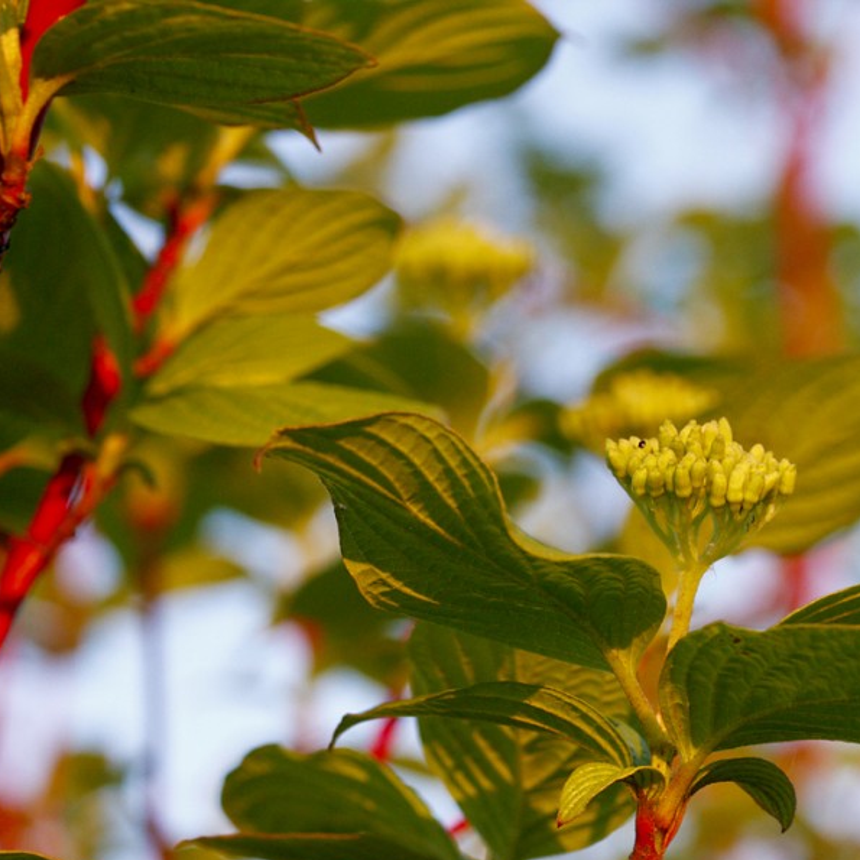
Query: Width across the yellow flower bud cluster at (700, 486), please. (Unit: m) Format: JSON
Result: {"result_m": 0.03}
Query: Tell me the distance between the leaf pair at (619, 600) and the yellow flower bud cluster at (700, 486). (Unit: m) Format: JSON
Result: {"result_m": 0.03}
